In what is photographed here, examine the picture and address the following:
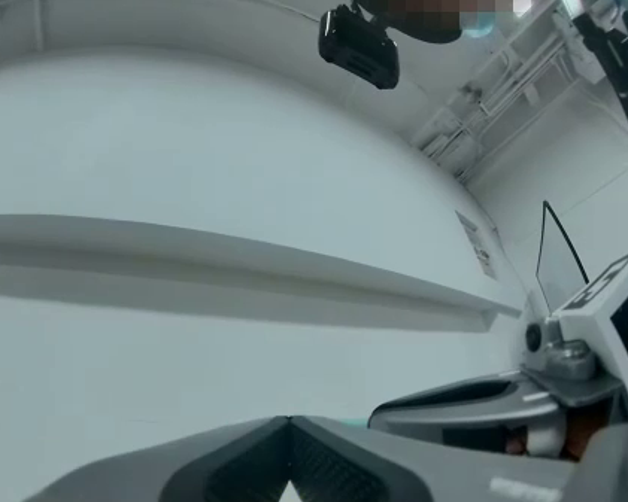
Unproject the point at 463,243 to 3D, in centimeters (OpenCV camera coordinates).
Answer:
(93.2, -7.7, 133.5)

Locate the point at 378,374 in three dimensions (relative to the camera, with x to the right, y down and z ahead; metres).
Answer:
(0.229, 0.407, 0.682)

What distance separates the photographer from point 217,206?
531 mm

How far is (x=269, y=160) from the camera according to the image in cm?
75.3

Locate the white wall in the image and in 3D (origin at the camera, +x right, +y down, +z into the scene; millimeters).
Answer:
[97, 362], at (-475, 227, 318)

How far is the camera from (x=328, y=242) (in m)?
0.658

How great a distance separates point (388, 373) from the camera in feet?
2.320

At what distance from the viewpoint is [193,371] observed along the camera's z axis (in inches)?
16.59

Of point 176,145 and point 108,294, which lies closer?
point 108,294

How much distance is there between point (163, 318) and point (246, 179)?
0.447 metres

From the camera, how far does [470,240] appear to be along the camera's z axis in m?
1.486

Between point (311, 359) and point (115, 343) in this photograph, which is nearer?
point (115, 343)

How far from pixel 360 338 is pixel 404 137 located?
2026 mm

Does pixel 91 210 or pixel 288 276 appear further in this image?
pixel 288 276

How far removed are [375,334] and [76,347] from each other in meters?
0.891

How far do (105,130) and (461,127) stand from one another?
2.578 meters

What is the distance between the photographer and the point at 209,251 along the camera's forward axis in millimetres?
536

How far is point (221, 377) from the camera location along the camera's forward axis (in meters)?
0.447
